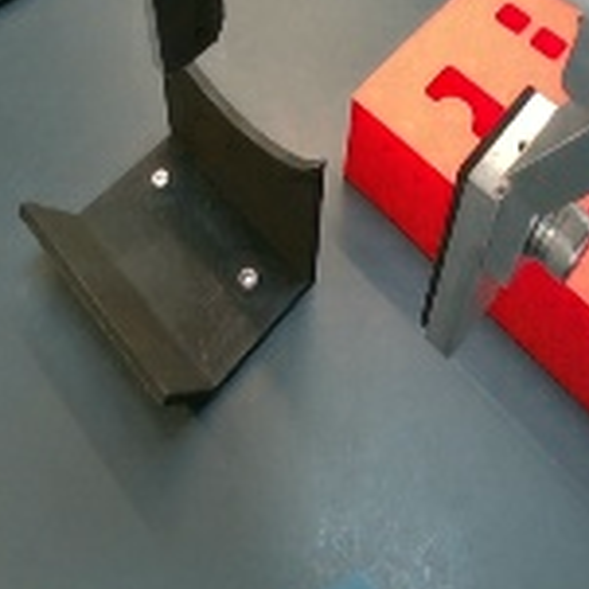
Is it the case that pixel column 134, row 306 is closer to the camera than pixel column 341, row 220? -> Yes
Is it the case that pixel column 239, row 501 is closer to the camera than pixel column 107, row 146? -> Yes
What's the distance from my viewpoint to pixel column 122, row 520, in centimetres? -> 28.3 cm
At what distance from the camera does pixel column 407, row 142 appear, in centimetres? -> 32.4 cm
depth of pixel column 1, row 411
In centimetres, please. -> 30.4 cm
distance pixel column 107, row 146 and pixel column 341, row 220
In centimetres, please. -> 15.2 cm
